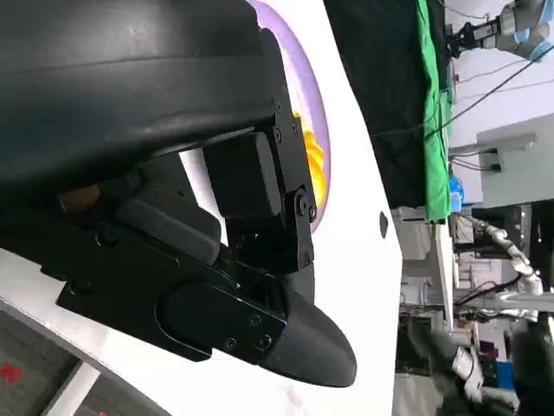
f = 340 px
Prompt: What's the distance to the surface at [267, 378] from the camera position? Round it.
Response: Looks like 27 centimetres.

